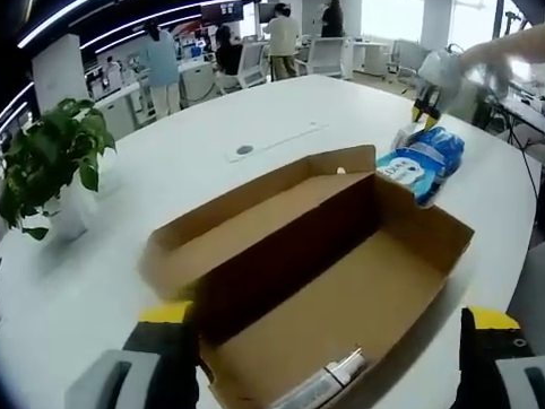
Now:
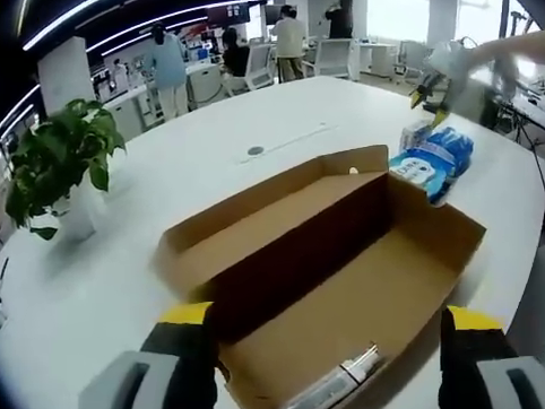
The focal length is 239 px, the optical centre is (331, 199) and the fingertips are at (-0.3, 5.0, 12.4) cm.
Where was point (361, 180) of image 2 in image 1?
[348, 180]
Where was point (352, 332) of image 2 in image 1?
[338, 334]
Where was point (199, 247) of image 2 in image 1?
[186, 248]
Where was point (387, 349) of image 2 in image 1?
[371, 352]
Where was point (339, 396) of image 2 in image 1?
[324, 398]
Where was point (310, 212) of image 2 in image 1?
[295, 214]
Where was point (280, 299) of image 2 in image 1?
[268, 300]
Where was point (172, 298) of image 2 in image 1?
[156, 298]
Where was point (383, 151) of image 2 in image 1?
[371, 152]
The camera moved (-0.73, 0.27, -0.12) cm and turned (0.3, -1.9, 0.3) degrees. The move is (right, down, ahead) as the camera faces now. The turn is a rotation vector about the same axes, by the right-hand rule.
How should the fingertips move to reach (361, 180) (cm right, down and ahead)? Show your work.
Same point in image 1: (348, 180)
Lens distortion: small
Without the rotation = (348, 180) rotated by (-0.3, 1.9, -0.3) degrees = (356, 181)
Shift in x = 356 − 361 = -5 px, too small to triangulate
Depth by eye ≈ 31.5 cm
Right of the camera = (x − centre x) × depth ÷ focal length = (361 − 331) × 31.5 ÷ 239 = 4.0 cm
Down from the camera = (y − centre y) × depth ÷ focal length = (180 − 199) × 31.5 ÷ 239 = -2.5 cm
From the fingertips = (right, down, depth) − fingertips = (4.0, -2.5, 31.5) − (-0.3, 5.0, 12.4) = (4.3, -7.5, 19.1) cm
Between the fingers? no
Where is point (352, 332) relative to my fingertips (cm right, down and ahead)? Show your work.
Same point in image 1: (338, 334)
Lens distortion: too large to triangulate
Depth by eye ≈ 23.3 cm
Right of the camera ≈ 2.3 cm
Down from the camera ≈ 14.7 cm
From the fingertips = (right, down, depth) − fingertips = (2.3, 14.7, 23.3) − (-0.3, 5.0, 12.4) = (2.6, 9.7, 10.9) cm
Between the fingers? no
